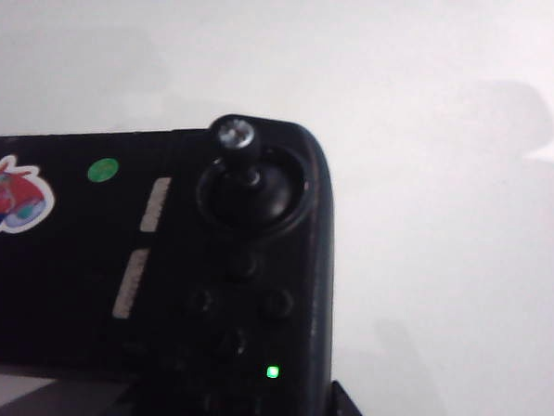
Input: side-to-side offset of the remote control from fingertips
Report lengths in mm.
Output: left by 22 mm
Input: you're the gripper. is the reddish sticker less than 61 mm from your fingertips?
Output: no
Input: Wrist camera view: which way, up or down, to aim the gripper at the remote control?
Output: up
Input: Tell me the along-axis distance from the gripper's tips to the remote control. Report lengths in mm.
Output: 28 mm
